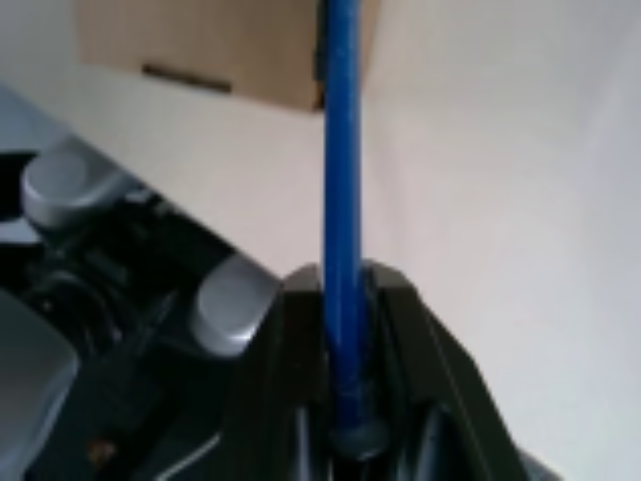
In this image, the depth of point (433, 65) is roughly 17.3 centimetres.
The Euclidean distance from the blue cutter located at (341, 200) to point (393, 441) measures 4.3 centimetres.
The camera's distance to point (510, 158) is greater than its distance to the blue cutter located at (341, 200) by 10.1 centimetres.
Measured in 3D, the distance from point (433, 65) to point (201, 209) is 15.4 centimetres.
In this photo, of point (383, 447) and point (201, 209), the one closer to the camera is point (383, 447).
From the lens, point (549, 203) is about 18.1 centimetres away.
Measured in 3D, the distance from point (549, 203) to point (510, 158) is 2.9 centimetres.
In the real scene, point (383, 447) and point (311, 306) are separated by 2.6 centimetres, point to point.
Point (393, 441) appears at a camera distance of 6.2 centimetres.
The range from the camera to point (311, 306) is 7.2 centimetres.
